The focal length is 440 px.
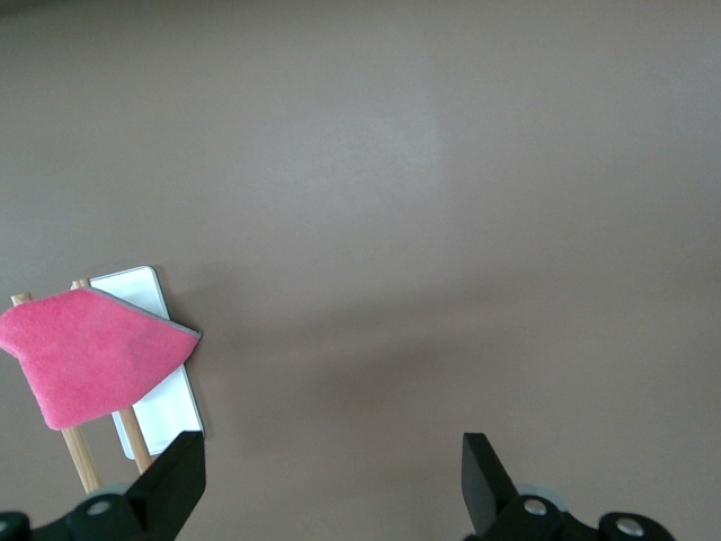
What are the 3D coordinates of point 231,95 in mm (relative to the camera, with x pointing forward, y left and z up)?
(515, 157, 214)

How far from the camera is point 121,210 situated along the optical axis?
535mm

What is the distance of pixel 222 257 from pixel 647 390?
0.576 meters

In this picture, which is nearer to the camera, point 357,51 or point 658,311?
point 357,51

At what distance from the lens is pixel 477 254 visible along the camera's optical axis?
542 millimetres

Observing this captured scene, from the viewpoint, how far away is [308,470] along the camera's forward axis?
23.04 inches

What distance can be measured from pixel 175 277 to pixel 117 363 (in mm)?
129

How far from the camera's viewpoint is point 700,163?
52.6 cm

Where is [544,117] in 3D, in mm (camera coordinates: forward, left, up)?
(518, -216, 188)

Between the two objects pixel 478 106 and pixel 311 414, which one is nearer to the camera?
pixel 478 106

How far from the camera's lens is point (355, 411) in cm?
57.3

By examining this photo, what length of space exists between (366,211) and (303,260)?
0.326 feet

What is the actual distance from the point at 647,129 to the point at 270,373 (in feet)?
1.818

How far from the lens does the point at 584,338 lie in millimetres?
558

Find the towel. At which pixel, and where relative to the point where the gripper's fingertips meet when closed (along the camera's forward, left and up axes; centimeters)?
(96, 355), offset (28.0, 26.4, -2.0)

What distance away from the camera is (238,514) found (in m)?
0.595

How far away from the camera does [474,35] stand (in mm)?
505

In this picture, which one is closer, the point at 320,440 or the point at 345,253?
the point at 345,253
